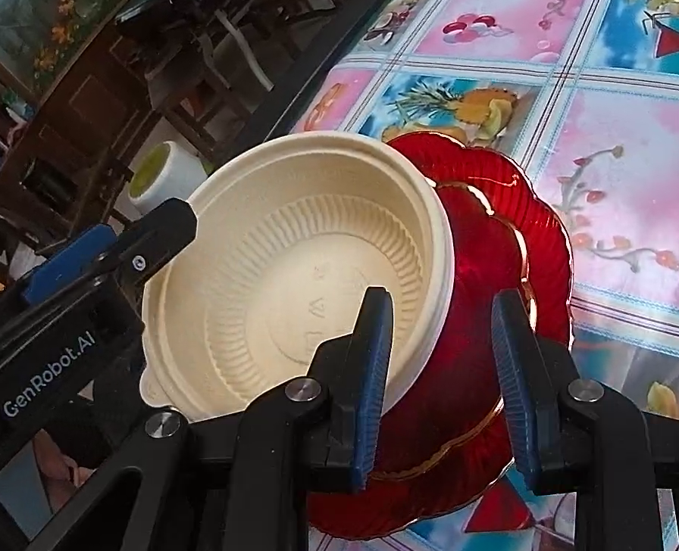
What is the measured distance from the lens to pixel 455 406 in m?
0.183

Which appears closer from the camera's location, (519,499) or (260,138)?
(519,499)

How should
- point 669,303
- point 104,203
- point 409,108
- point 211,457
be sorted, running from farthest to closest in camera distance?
point 104,203 > point 409,108 > point 669,303 > point 211,457

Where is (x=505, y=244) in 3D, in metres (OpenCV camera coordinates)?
(0.068, -0.012, 0.186)

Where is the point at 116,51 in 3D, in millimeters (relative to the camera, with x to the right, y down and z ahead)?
(-1480, -1296, 2462)

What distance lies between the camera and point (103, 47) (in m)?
2.397

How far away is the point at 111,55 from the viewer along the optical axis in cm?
244.5

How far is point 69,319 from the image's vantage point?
115 millimetres

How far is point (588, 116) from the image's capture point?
233mm

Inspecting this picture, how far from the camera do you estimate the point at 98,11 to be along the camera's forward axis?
2.322 m

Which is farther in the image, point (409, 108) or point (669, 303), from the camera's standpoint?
point (409, 108)

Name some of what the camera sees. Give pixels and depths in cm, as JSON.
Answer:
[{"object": "red plates", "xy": [483, 257], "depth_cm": 19.0}, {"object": "bowl", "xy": [286, 272], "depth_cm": 21.4}]

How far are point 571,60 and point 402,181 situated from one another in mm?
180

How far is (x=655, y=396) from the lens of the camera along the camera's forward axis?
0.525ft

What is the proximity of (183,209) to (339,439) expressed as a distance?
12.8 centimetres

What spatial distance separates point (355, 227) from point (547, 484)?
0.149 meters

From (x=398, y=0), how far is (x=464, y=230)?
31.7 cm

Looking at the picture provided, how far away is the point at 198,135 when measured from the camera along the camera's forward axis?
5.724ft
